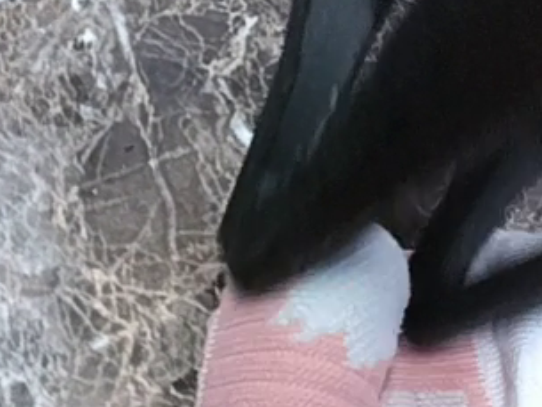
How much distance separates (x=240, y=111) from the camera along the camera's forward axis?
143 mm

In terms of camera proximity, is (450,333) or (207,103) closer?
(450,333)

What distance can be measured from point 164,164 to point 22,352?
5.0cm

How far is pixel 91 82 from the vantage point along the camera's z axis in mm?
135

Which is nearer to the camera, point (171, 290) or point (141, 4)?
point (171, 290)

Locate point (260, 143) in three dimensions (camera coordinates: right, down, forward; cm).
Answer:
(-0.2, -1.0, 9.7)

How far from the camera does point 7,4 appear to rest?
5.48 inches

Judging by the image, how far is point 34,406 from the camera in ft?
0.331

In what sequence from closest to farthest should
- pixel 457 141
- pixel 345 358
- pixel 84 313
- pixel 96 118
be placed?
pixel 457 141
pixel 345 358
pixel 84 313
pixel 96 118

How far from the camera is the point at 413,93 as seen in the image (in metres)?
0.064

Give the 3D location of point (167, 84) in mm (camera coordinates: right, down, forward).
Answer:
(-24, -28, 141)

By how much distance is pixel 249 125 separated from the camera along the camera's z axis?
142mm

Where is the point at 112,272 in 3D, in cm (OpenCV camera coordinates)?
(-3.1, 1.4, 11.7)

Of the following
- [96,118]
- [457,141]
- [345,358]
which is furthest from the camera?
[96,118]

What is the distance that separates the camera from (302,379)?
0.085m

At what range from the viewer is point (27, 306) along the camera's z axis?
0.109 m

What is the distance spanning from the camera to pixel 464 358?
121mm

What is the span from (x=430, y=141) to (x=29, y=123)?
93 mm

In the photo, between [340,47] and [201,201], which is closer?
[340,47]

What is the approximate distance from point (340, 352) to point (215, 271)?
42 mm

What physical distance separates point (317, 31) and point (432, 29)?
0.107ft
